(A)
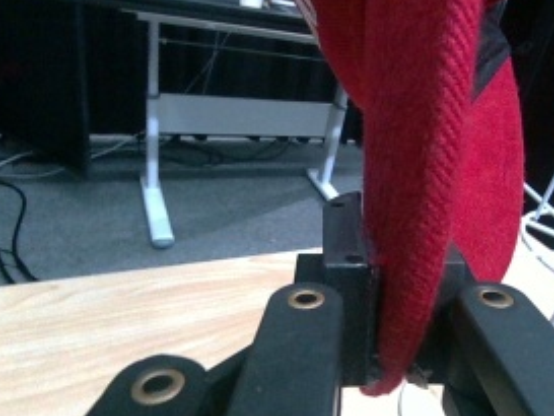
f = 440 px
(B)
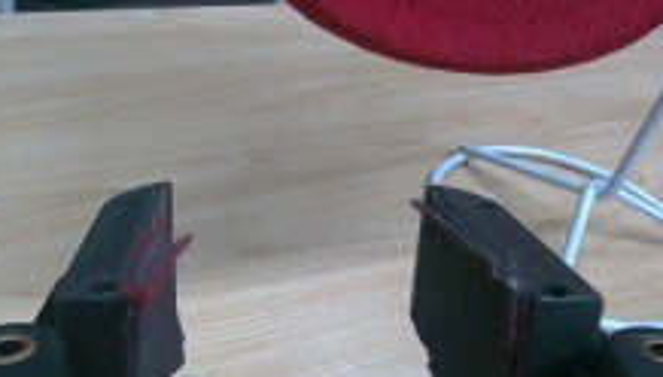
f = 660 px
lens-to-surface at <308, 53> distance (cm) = 45
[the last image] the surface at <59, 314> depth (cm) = 7
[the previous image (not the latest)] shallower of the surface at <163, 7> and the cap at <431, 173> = cap at <431, 173>
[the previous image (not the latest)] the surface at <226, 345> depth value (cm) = 42
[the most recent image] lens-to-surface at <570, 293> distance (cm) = 8
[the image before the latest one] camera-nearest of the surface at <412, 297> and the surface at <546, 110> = surface at <412, 297>
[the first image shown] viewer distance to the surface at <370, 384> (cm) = 9
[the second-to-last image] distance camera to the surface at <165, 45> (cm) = 168
